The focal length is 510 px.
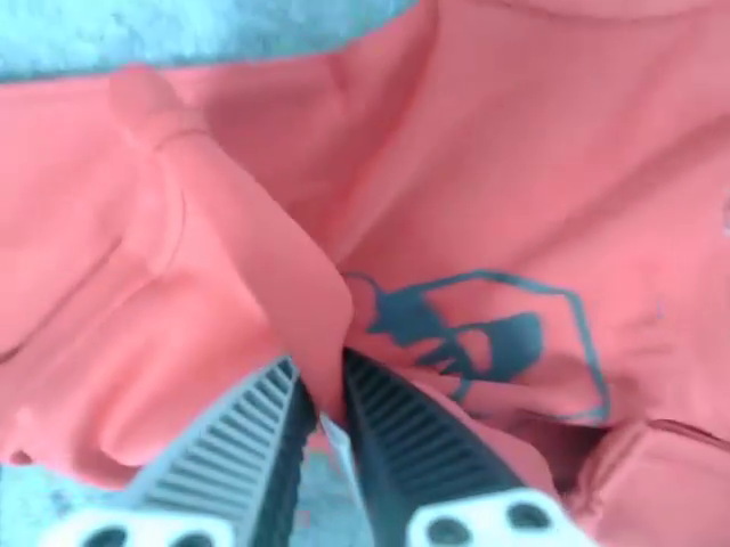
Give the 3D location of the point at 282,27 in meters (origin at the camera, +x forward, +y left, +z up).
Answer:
(0.163, 0.025, 0.078)

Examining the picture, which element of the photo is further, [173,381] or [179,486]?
[173,381]

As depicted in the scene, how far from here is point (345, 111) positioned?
0.159 metres

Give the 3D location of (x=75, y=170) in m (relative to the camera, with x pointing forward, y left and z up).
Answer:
(0.159, 0.088, 0.032)

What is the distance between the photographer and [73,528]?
0.071m

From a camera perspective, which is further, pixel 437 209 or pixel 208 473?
pixel 437 209

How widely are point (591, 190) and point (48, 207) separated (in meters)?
0.175

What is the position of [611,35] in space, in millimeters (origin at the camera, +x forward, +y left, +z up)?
(160, -77, 74)

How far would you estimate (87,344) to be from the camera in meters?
0.169

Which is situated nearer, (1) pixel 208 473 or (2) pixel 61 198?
(1) pixel 208 473

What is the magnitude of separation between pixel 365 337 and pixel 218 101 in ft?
0.296

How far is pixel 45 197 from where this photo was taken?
0.160 meters

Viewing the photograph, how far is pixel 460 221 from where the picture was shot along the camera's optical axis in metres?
0.172

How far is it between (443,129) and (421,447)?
0.106 m

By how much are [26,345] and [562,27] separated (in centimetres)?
19.9

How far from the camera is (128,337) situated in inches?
6.64

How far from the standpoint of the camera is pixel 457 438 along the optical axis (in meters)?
0.095

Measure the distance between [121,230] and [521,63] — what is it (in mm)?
137

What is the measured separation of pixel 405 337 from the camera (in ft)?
0.598

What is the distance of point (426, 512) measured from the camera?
75 mm

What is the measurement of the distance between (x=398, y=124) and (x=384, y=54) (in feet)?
0.069
